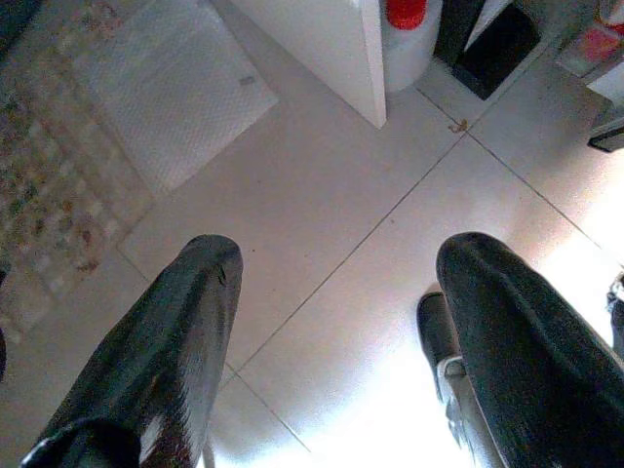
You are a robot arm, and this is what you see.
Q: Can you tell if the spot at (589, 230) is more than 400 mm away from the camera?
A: yep
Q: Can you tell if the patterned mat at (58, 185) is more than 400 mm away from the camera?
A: yep
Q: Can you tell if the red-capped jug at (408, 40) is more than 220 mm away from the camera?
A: yep
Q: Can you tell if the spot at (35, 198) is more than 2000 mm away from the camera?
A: nope
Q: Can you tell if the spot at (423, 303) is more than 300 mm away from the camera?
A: yep
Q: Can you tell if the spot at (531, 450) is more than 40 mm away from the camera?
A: yep
